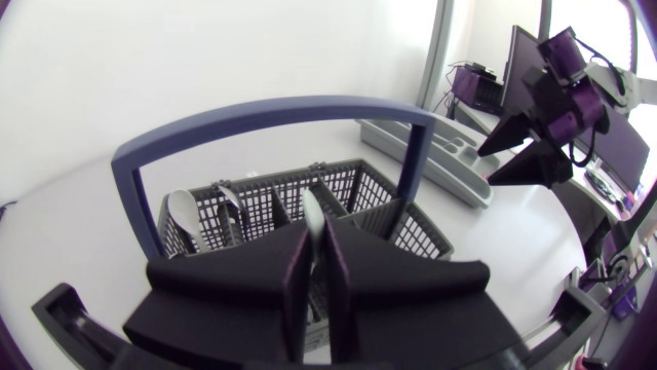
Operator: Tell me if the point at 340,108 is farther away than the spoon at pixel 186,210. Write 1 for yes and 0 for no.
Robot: 0
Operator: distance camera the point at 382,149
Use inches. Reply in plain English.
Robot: I'd say 20.5 inches.
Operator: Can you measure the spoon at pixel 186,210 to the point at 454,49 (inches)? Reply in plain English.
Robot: I get 77.1 inches.
